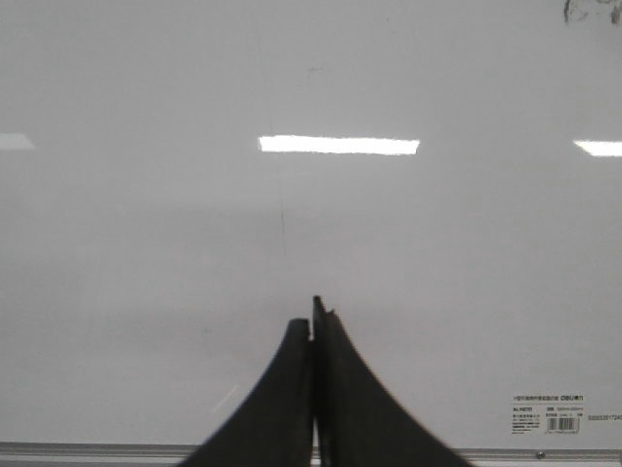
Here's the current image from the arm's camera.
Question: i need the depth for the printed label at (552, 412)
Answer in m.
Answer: Roughly 0.33 metres from the viewpoint.

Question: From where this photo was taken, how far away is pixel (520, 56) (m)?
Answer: Somewhere near 0.30 metres.

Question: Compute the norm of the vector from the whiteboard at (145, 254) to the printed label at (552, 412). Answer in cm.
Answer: Estimated: 29 centimetres.

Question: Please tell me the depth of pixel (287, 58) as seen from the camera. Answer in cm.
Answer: That's 30 centimetres.

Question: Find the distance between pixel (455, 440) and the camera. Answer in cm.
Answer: It's about 33 centimetres away.

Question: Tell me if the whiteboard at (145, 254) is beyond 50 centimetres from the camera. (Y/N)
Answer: N

